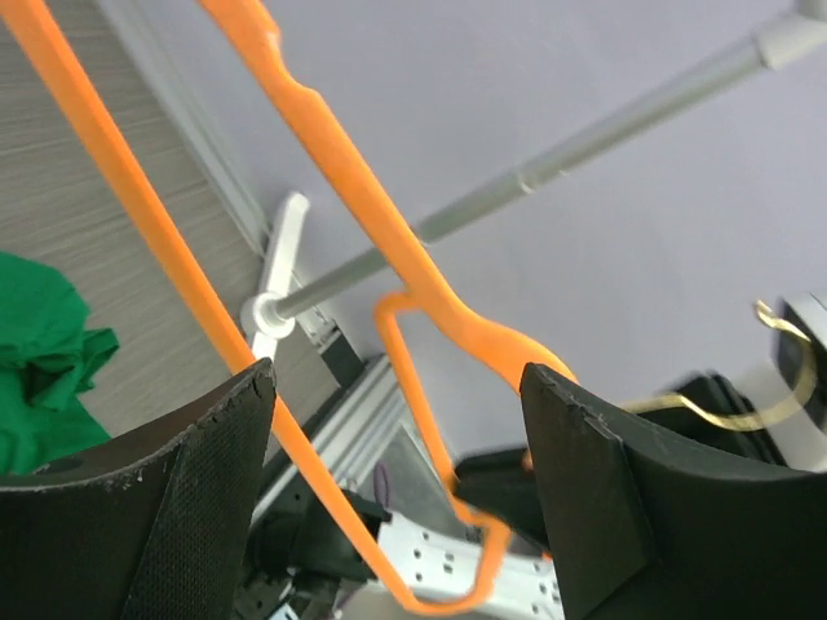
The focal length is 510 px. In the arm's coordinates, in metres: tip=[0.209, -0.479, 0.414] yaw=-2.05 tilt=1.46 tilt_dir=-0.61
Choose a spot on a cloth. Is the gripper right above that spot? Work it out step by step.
Cloth: at (49, 355)
Spot straight below the gripper: (3, 513)
Offset right in the image: about -0.022 m (measured in the arm's xy plane; from this camera angle, the point appears right of the landing spot)
Offset up in the image: about 0.100 m
Image right, in the arm's axes = (cos(yaw), sin(yaw)) = (cos(-2.05), sin(-2.05)) = (-0.461, -0.887)
Image up, in the arm's axes = (-sin(yaw), cos(yaw)) = (0.887, -0.461)
Move = offset right * image right + offset up * image up = -0.022 * (-0.461, -0.887) + 0.100 * (0.887, -0.461) = (0.099, -0.027) m
Goal = tip + move = (0.209, -0.479) + (0.099, -0.027) = (0.308, -0.506) m
Length of the move = sqrt(0.099^2 + (-0.027)^2) = 0.103 m
Lined up (within 0.02 m)? 0.103 >= 0.02, so no
